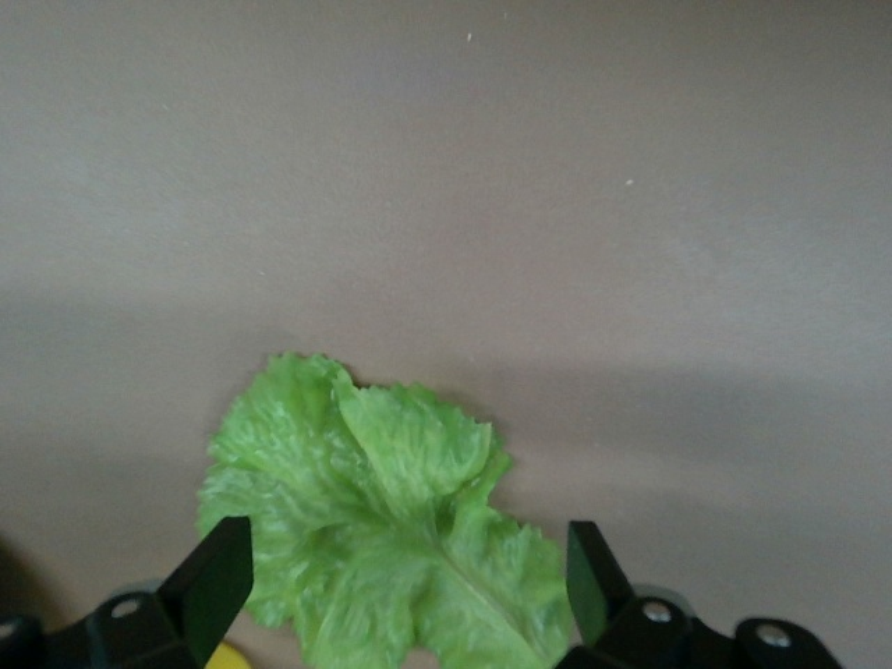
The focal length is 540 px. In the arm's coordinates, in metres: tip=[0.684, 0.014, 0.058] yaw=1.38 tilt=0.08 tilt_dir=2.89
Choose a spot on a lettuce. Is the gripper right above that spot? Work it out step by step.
Lettuce: pixel (385, 554)
Spot straight below the gripper: (419, 483)
Offset right in the picture ≈ -0.015 m
Offset up in the picture ≈ -0.030 m
Picture right, in the arm's axes = (cos(yaw), sin(yaw)) = (cos(1.38), sin(1.38)) = (0.190, 0.982)
Picture up, in the arm's axes = (-sin(yaw), cos(yaw)) = (-0.982, 0.190)
Move = offset right × picture right + offset up × picture up = -0.015 × (0.190, 0.982) + (-0.030) × (-0.982, 0.190) = (0.027, -0.020) m
Goal = tip + move = (0.684, 0.014) + (0.027, -0.020) = (0.711, -0.006) m
Length of the move = √(0.027² + (-0.020)²) = 0.034 m
Lined up (within 0.02 m)? 0.034 ≥ 0.02, so no
